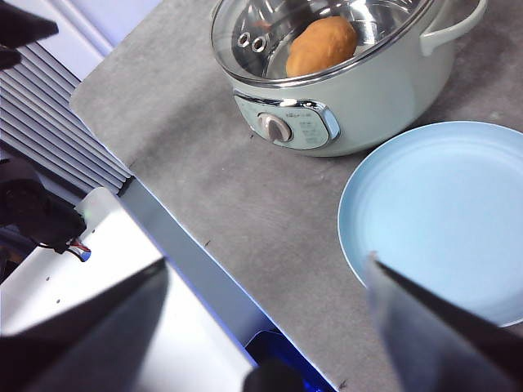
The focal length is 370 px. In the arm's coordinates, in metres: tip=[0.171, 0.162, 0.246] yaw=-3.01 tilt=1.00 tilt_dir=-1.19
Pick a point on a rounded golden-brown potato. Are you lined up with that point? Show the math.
Rounded golden-brown potato: at (328, 42)
Where the gripper would land, going straight down: (363, 368)
Gap right in the picture ≈ 0.020 m (measured parallel to the ground, though from here the point appears left of the landing spot)
Gap up in the picture ≈ 0.289 m
Picture right, in the arm's axes = (cos(yaw), sin(yaw)) = (cos(-3.01), sin(-3.01)) = (-0.991, -0.131)
Picture up, in the arm's axes = (-sin(yaw), cos(yaw)) = (0.131, -0.991)
Move = gap right × picture right + gap up × picture up = 0.020 × (-0.991, -0.131) + 0.289 × (0.131, -0.991) = (0.018, -0.289) m
Goal = tip + move = (0.171, 0.162) + (0.018, -0.289) = (0.189, -0.127) m
Distance to move = √(0.018² + (-0.289)²) = 0.290 m
Lined up (within 0.02 m)? 0.290 ≥ 0.02, so no
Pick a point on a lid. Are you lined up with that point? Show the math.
Lid: at (253, 34)
Where the gripper would land, going straight down: (363, 368)
Gap right in the picture ≈ -0.066 m
Gap up in the picture ≈ 0.356 m
Picture right, in the arm's axes = (cos(yaw), sin(yaw)) = (cos(-3.01), sin(-3.01)) = (-0.991, -0.131)
Picture up, in the arm's axes = (-sin(yaw), cos(yaw)) = (0.131, -0.991)
Move = gap right × picture right + gap up × picture up = -0.066 × (-0.991, -0.131) + 0.356 × (0.131, -0.991) = (0.112, -0.344) m
Goal = tip + move = (0.171, 0.162) + (0.112, -0.344) = (0.283, -0.182) m
Distance to move = √(0.112² + (-0.344)²) = 0.362 m
Lined up (within 0.02 m)? 0.362 ≥ 0.02, so no
